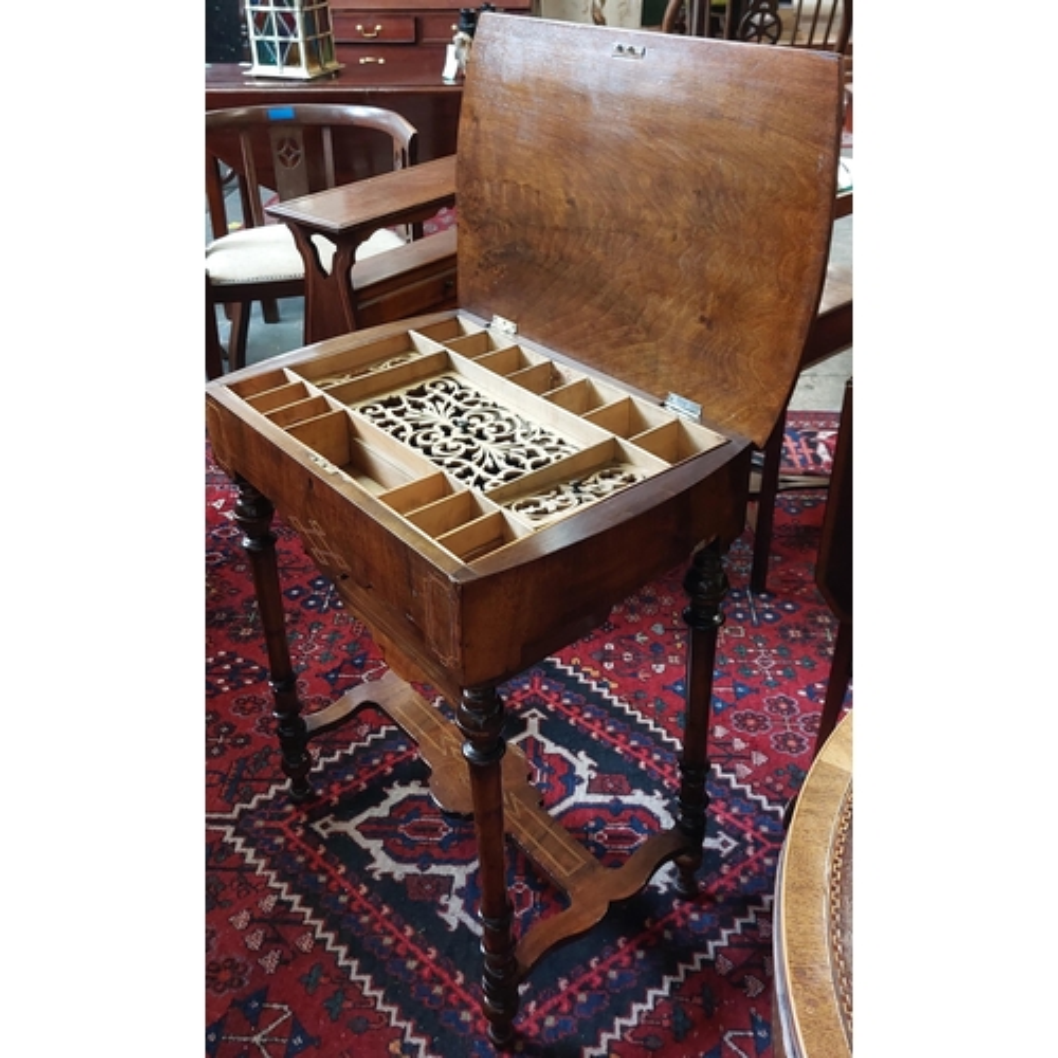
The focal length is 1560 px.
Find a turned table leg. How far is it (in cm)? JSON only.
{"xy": [491, 855], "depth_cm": 170.6}
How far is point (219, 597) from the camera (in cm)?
268.9
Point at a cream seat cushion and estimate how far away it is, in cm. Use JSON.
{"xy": [276, 254], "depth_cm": 303.1}
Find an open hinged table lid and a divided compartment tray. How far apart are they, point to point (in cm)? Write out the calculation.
Open hinged table lid: pixel (652, 206), depth ≈ 173.8 cm
Divided compartment tray: pixel (470, 430), depth ≈ 177.5 cm
Gap across the image ≈ 32.0 cm
Depth gap = 177.5 − 173.8 = 3.7 cm
Distance = √(gap across the image² + depth gap²) = √(32.0² + 3.7²) = 32.2 cm
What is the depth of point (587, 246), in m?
1.83
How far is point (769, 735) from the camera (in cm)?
231.8
